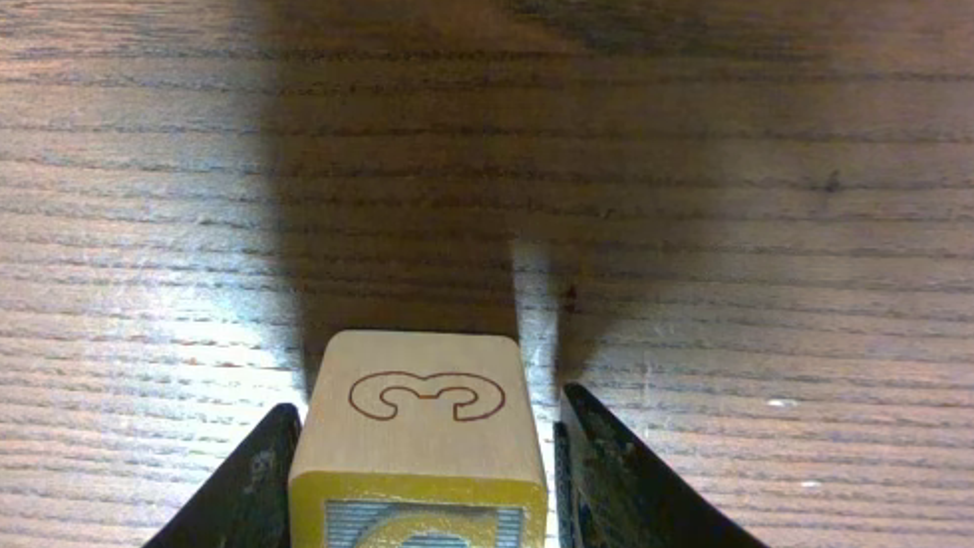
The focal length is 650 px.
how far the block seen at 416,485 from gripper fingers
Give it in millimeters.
Close to 22mm.

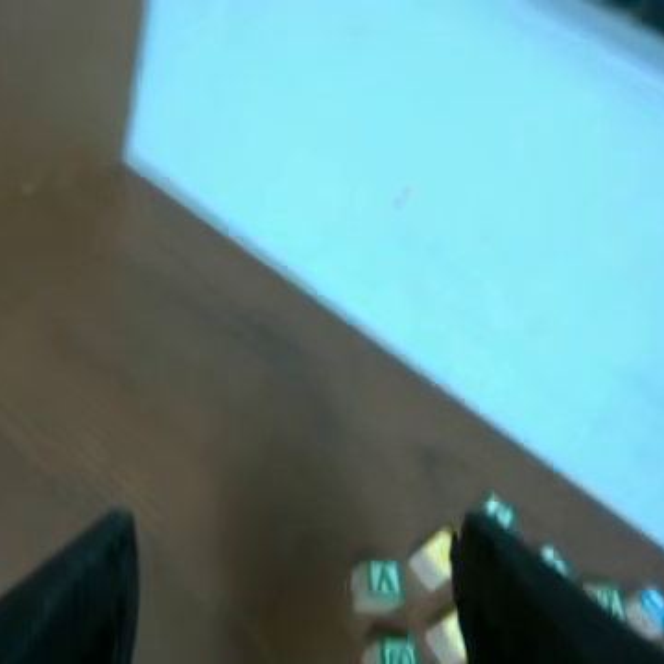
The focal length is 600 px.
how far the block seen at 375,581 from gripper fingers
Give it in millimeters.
Close to 408mm.

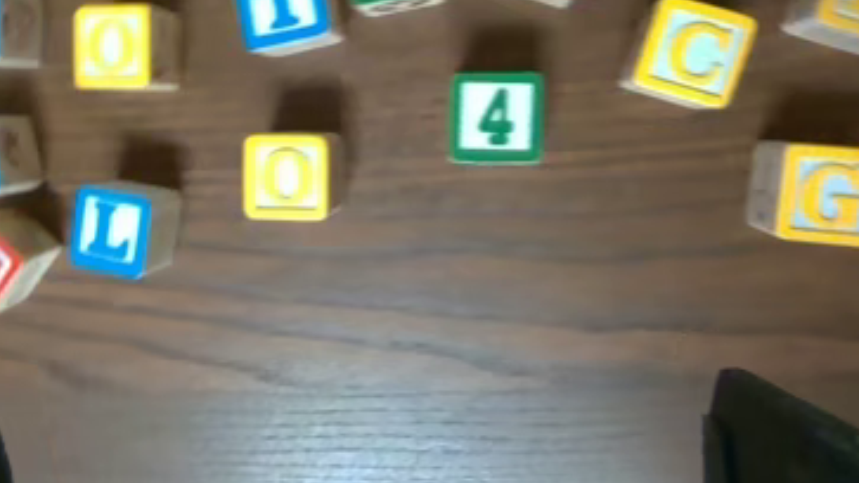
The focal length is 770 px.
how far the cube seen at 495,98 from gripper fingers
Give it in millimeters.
Close to 180mm.

